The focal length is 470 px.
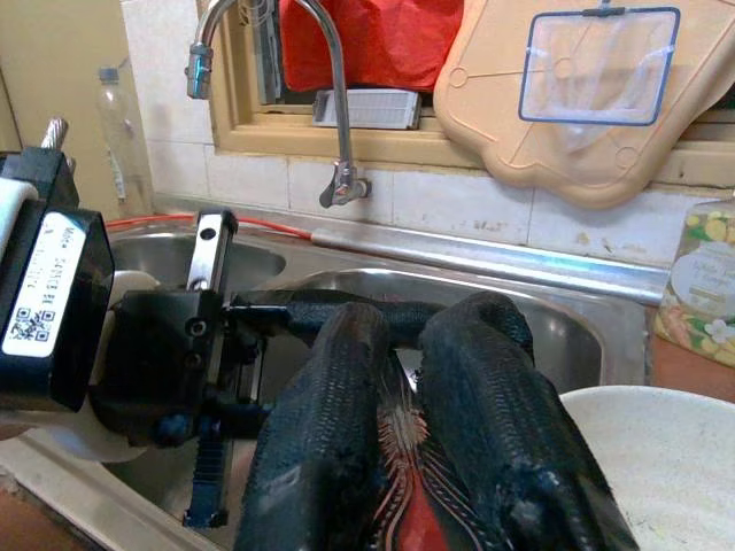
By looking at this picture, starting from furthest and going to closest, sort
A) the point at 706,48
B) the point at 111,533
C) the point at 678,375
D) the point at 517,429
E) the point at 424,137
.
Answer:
the point at 424,137 → the point at 706,48 → the point at 678,375 → the point at 111,533 → the point at 517,429

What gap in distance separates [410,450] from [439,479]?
1.0cm

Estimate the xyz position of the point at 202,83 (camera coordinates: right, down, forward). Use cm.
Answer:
(-18.2, -21.0, 51.3)

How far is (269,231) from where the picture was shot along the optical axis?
0.72 m

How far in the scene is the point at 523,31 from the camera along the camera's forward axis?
0.48 meters

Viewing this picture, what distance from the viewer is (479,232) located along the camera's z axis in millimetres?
584

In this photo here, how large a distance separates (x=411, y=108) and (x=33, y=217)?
56.6 cm

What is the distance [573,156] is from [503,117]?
3.51 inches

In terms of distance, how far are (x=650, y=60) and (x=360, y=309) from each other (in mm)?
455

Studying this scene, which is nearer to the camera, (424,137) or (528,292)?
(528,292)

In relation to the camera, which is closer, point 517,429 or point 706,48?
point 517,429

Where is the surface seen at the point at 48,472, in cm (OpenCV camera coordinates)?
(-18.4, 11.7, 26.7)

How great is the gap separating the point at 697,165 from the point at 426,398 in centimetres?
50.1

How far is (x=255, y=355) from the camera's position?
0.18 m

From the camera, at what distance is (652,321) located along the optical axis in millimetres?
434

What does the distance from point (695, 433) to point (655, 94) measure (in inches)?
13.19

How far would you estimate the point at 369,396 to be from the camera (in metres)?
0.07

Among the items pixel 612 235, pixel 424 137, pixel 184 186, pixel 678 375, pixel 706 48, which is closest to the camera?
pixel 678 375

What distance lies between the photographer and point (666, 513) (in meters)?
0.20

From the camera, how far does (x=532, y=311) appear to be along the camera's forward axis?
476 millimetres

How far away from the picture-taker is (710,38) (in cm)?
41.6

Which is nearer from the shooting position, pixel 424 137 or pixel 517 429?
pixel 517 429

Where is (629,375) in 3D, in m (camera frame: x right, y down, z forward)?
(0.201, 0.080, 0.350)
